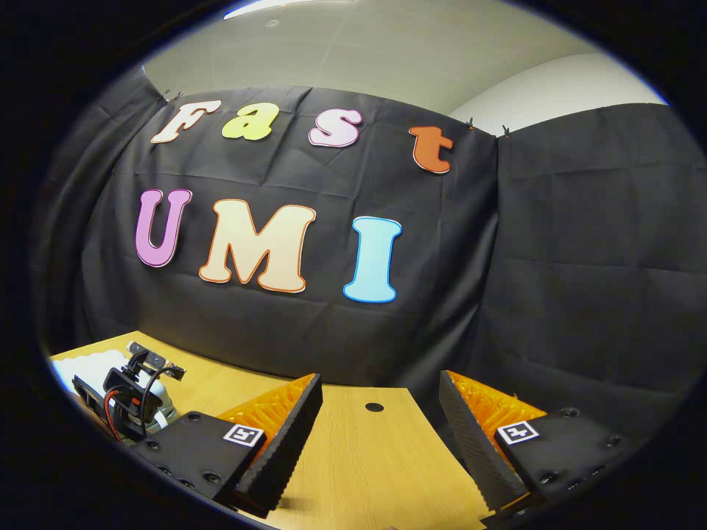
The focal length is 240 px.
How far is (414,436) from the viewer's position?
43.6 centimetres

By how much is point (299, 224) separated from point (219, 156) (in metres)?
0.478

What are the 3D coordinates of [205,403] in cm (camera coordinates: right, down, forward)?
(-40.5, 39.9, 42.4)

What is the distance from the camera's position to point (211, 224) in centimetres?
68.3

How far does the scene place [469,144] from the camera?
92.3cm

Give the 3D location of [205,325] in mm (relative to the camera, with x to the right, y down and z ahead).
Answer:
(-504, 223, 660)

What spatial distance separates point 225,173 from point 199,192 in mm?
122

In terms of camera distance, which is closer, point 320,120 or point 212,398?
point 212,398

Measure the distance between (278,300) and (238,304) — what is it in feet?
0.445

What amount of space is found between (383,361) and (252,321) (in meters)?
0.470

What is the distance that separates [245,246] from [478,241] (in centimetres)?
88.8

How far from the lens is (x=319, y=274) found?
0.745m

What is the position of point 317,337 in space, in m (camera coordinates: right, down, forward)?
(-0.122, 0.264, 0.727)

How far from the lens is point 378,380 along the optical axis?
30.19 inches

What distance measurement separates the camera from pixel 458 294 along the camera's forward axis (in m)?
0.837

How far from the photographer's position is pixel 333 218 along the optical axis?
0.769 meters

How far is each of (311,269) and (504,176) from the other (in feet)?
3.274

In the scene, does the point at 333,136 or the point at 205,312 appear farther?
the point at 333,136

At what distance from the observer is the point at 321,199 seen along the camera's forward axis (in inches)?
30.18

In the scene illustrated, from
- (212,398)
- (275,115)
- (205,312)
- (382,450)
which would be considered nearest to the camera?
(382,450)

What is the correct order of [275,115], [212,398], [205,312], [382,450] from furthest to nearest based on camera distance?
1. [275,115]
2. [205,312]
3. [212,398]
4. [382,450]

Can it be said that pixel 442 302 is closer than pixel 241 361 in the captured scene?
No

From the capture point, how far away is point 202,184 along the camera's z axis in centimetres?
68.9
